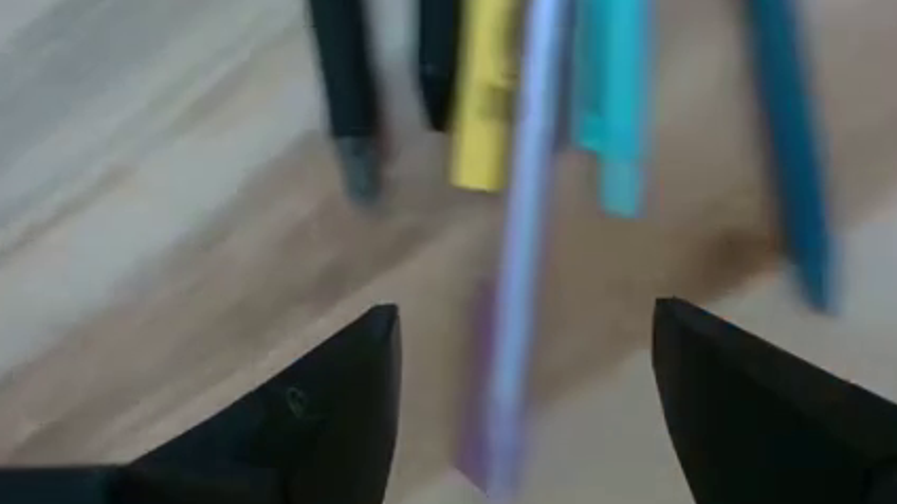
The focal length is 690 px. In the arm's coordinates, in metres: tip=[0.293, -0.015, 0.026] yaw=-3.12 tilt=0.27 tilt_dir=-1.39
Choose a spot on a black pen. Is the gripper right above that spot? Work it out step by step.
Black pen: pixel (335, 26)
Where the gripper would land: (515, 290)
Gap right in the picture ≈ -0.037 m
Gap up in the picture ≈ 0.054 m
Picture right, in the arm's axes = (cos(yaw), sin(yaw)) = (cos(-3.12), sin(-3.12)) = (-1.000, -0.022)
Picture up, in the arm's axes = (-sin(yaw), cos(yaw)) = (0.022, -1.000)
Move = gap right × picture right + gap up × picture up = -0.037 × (-1.000, -0.022) + 0.054 × (0.022, -1.000) = (0.038, -0.053) m
Goal = tip + move = (0.293, -0.015) + (0.038, -0.053) = (0.331, -0.068) m
Length of the move = √(0.038² + (-0.053)²) = 0.065 m
Lined up (within 0.02 m)? 0.065 ≥ 0.02, so no
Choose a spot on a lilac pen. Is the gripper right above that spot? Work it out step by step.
Lilac pen: pixel (515, 187)
Where the gripper would land: (515, 290)
Gap right in the picture ≈ -0.001 m
Gap up in the picture ≈ 0.021 m
Picture right, in the arm's axes = (cos(yaw), sin(yaw)) = (cos(-3.12), sin(-3.12)) = (-1.000, -0.022)
Picture up, in the arm's axes = (-sin(yaw), cos(yaw)) = (0.022, -1.000)
Move = gap right × picture right + gap up × picture up = -0.001 × (-1.000, -0.022) + 0.021 × (0.022, -1.000) = (0.001, -0.021) m
Goal = tip + move = (0.293, -0.015) + (0.001, -0.021) = (0.294, -0.036) m
Length of the move = √(0.001² + (-0.021)²) = 0.021 m
Lined up (within 0.02 m)? 0.021 ≥ 0.02, so no
